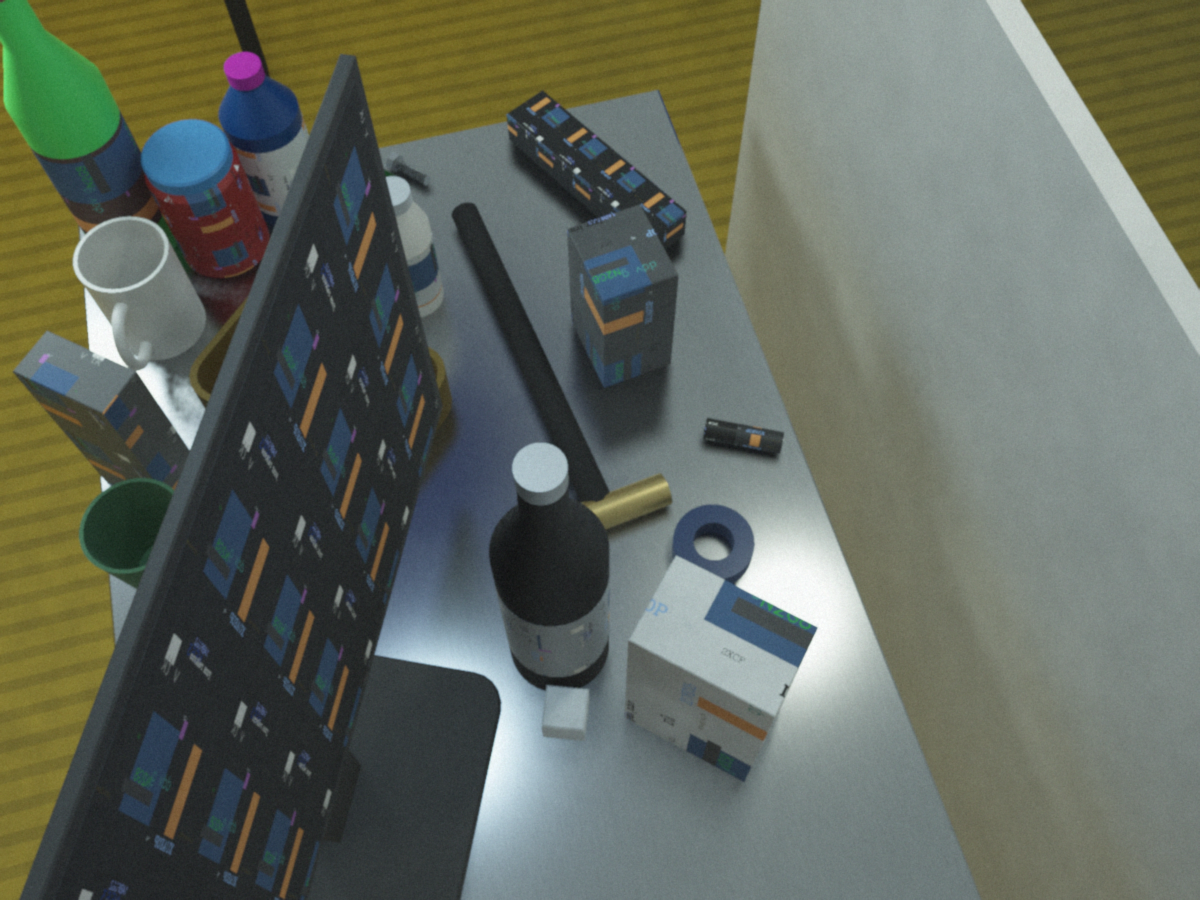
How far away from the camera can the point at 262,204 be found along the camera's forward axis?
1.075 meters

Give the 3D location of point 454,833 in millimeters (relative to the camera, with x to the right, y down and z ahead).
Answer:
(-102, 270, 835)

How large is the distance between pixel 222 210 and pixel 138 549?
290 millimetres

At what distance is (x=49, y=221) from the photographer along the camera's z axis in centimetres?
214.1

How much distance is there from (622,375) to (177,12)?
5.977 feet

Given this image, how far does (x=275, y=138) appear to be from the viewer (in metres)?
1.001

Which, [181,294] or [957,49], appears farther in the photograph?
[181,294]

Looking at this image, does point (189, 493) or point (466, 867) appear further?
point (466, 867)

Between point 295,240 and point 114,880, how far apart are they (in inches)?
11.08

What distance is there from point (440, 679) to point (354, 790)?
9.9cm

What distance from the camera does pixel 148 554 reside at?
3.089 feet

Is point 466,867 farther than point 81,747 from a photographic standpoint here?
Yes

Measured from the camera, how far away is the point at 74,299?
206.1 cm

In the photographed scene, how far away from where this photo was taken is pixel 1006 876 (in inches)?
41.26

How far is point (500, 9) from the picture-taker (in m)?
2.384

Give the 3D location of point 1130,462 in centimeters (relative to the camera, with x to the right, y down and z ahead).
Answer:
(31.2, 0.7, 69.6)

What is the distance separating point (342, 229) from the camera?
60.7cm

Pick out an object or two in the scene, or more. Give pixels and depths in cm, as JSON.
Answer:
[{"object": "block", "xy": [565, 713], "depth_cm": 85.3}, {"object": "jar", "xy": [205, 198], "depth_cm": 97.5}]
